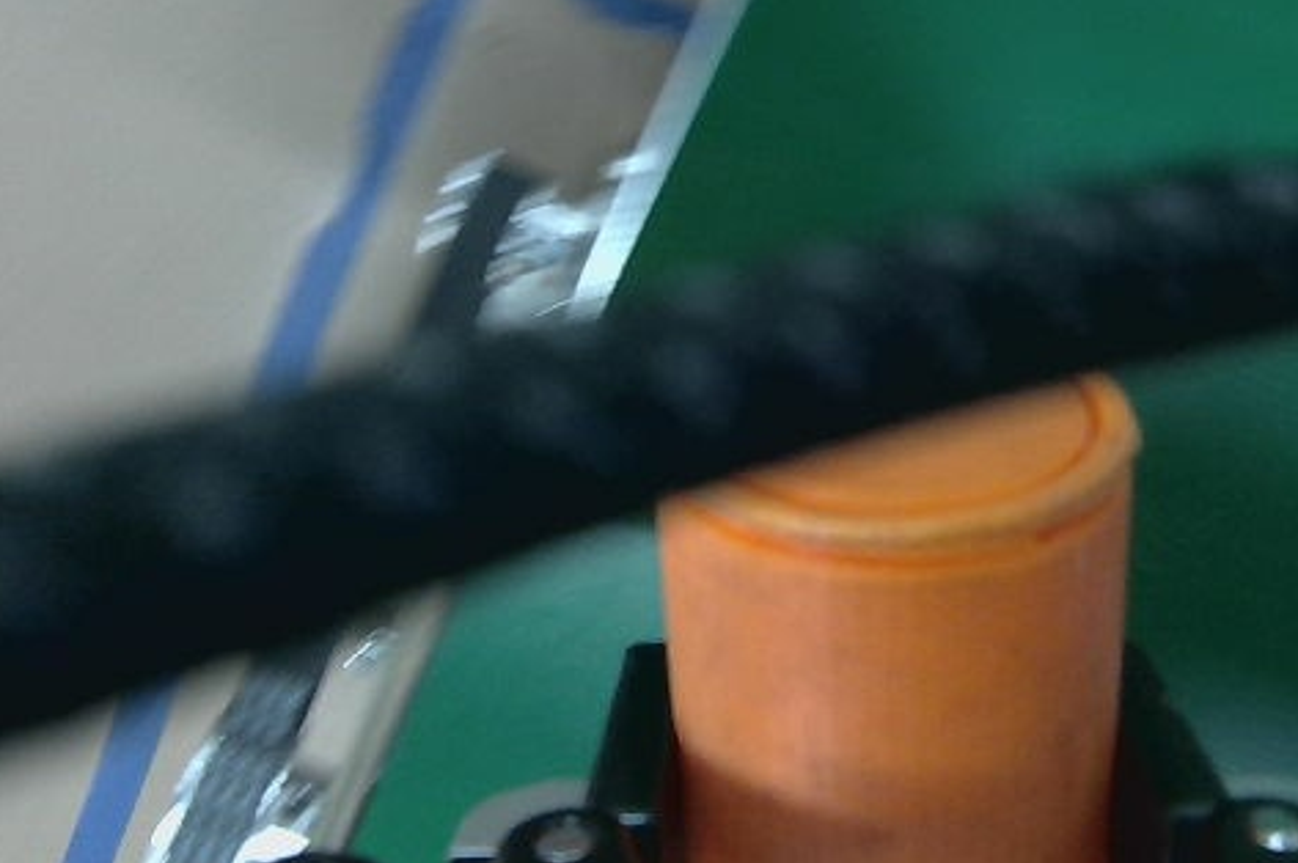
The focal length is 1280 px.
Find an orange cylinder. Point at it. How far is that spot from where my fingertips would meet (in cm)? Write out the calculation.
Where the fingertips would meet: at (879, 715), depth ≈ 16.0 cm
Orange cylinder: at (897, 603), depth ≈ 11.5 cm
Forward = object depth - fingertip depth = 11.5 - 16.0 = -4.5 cm
Right of the fingertips ≈ -0.2 cm
Down from the fingertips ≈ -2.6 cm
Total distance = sqrt(forward^2 + right^2 + down^2) = sqrt((-4.5)^2 + (-0.2)^2 + (-2.6)^2) = 5.2 cm
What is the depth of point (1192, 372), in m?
0.19
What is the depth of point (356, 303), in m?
0.26
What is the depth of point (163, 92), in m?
0.25
